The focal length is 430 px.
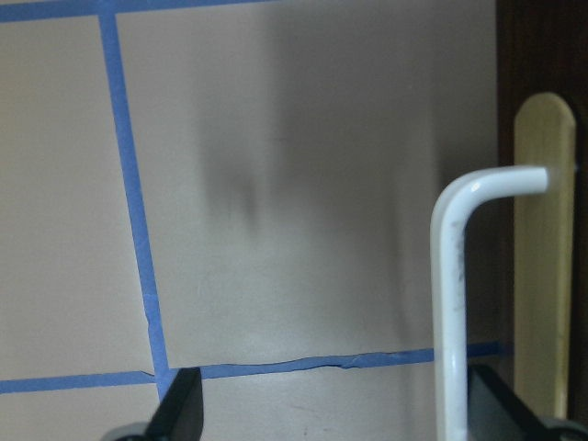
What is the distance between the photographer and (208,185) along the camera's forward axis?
0.928 feet

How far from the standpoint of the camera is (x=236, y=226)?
290 mm

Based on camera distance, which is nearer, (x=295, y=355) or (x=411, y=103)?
(x=411, y=103)

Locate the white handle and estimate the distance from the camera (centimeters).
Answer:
(451, 304), 17.0 centimeters

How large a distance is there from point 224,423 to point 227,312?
9.0cm

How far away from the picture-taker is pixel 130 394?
318mm

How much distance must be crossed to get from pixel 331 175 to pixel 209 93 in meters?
0.093

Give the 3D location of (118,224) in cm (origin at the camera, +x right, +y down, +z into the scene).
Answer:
(-12.3, 0.3, 28.7)

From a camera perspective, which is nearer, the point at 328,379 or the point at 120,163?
the point at 120,163

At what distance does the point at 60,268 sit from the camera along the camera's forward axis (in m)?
0.294

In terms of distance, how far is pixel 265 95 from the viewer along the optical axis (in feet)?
0.887

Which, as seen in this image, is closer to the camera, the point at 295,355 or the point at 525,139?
the point at 525,139

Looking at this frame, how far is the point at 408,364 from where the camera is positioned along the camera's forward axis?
317 mm

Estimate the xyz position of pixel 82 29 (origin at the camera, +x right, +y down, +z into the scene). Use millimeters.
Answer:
(-132, -114, 258)

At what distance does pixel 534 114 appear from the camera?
169 mm

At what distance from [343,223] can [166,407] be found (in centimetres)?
19.1

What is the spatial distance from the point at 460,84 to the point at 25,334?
34.2 cm

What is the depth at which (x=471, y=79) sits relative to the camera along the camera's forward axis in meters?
0.271
